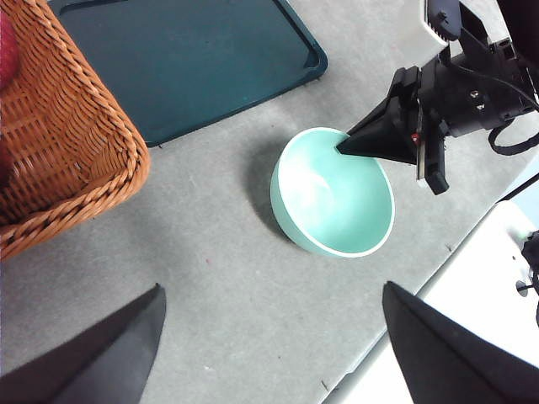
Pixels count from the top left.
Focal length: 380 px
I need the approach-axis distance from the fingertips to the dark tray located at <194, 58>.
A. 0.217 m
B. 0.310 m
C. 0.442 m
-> B
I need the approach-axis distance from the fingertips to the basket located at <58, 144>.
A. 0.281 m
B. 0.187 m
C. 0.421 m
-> B
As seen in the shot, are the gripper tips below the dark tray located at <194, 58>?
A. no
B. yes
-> B
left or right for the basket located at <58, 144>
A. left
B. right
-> A
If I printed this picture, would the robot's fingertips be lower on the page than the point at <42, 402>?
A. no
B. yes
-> A
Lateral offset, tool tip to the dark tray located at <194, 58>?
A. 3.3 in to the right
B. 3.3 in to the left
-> B
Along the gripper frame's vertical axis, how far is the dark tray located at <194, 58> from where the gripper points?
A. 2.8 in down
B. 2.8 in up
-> B
